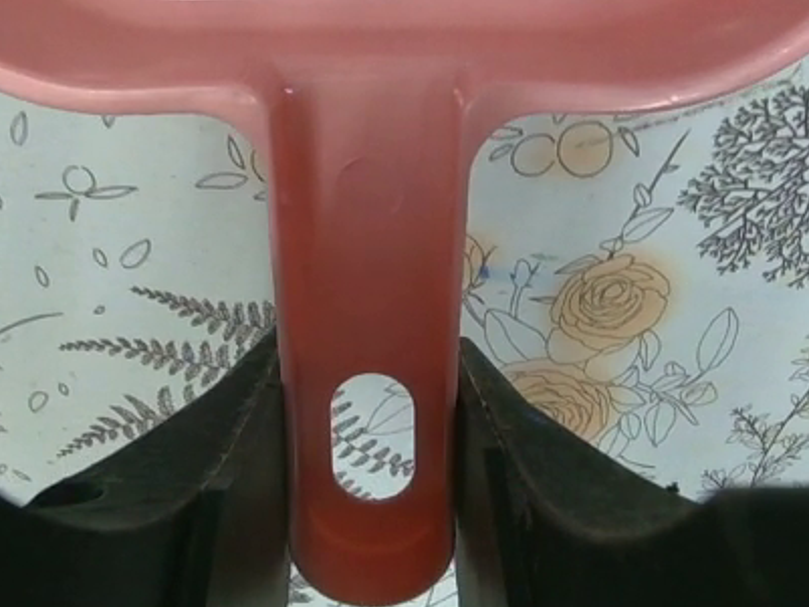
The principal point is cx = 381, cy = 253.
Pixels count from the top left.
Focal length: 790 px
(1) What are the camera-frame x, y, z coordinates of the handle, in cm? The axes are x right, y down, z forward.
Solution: (-0.2, -1.1, 11.0)
